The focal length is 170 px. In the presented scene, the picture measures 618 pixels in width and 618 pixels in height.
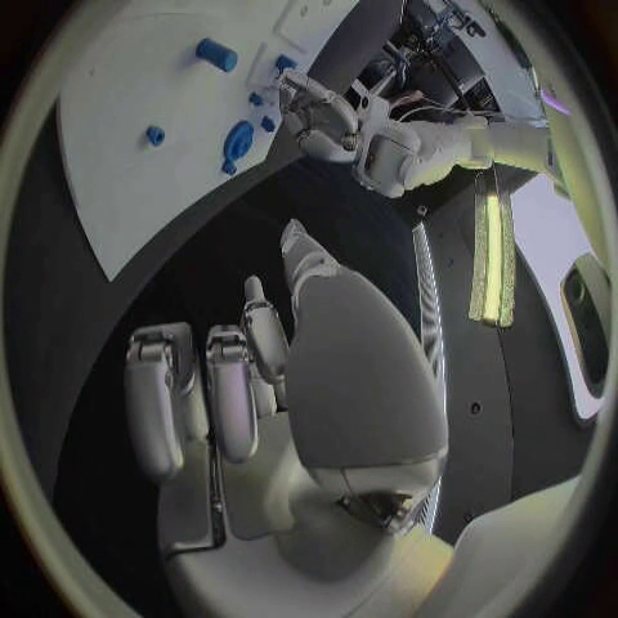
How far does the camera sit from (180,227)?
10.62 inches

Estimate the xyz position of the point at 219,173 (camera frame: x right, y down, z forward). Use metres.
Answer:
(-0.152, -0.198, 0.258)

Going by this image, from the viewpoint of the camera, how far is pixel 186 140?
14.0cm

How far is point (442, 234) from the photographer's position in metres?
2.033

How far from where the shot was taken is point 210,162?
215mm

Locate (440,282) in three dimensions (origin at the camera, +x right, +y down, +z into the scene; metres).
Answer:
(1.693, -0.269, 1.758)

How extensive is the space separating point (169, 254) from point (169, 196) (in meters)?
0.136

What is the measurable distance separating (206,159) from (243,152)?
7.6cm

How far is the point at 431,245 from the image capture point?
7.094 feet

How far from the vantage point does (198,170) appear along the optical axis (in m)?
0.203

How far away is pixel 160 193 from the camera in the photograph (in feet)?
0.514

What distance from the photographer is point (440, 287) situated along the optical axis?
1736 millimetres

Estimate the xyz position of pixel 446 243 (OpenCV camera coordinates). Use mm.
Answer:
(1998, -741, 1907)

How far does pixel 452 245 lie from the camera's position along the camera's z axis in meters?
1.793
